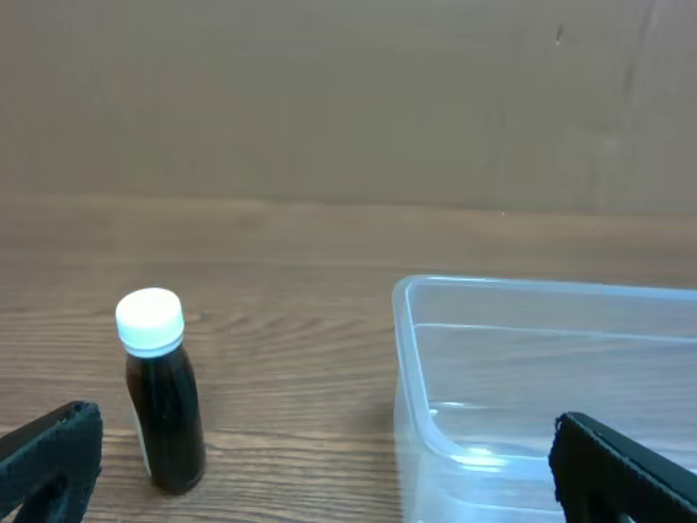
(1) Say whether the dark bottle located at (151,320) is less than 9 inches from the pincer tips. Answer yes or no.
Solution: yes
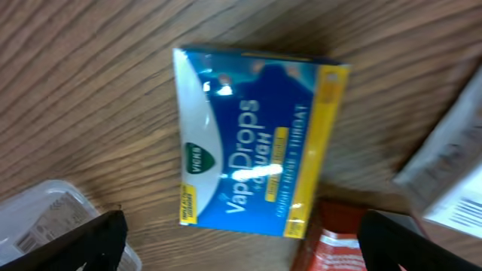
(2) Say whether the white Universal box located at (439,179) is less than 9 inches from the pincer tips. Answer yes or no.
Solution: yes
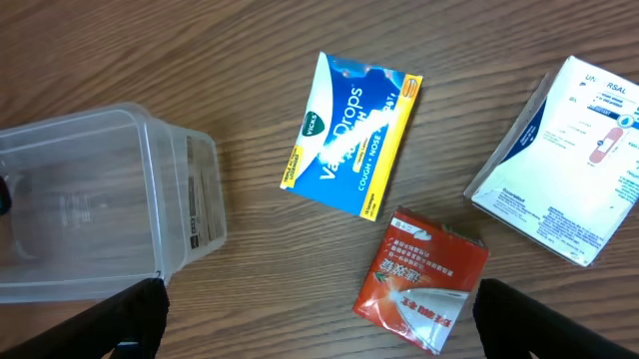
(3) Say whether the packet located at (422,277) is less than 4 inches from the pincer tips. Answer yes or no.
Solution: no
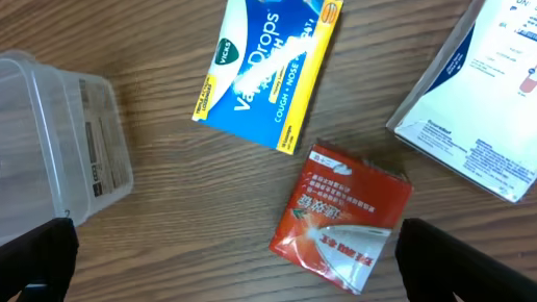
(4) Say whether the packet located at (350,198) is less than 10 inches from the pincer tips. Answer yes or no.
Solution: yes
